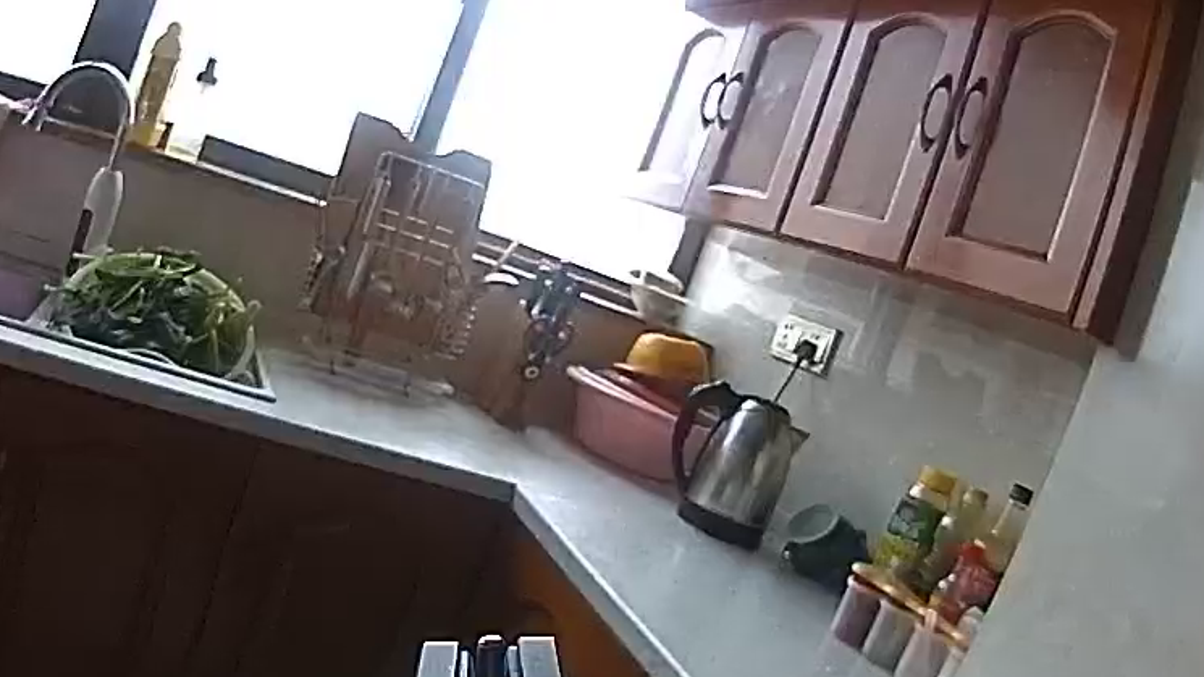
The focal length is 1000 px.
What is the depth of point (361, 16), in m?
1.898
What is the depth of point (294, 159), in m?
1.923
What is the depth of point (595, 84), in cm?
207.8
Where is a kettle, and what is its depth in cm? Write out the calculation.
Location: (737, 451)
Edges: (673, 440), (785, 485)
Size in the image = sqrt((785 - 673)^2 + (485 - 440)^2) = 121 px
Real size ≈ 19.6 cm
Depth = focal length * real size / size in the image = 1000 * 19.6 / 121 = 162.0 cm
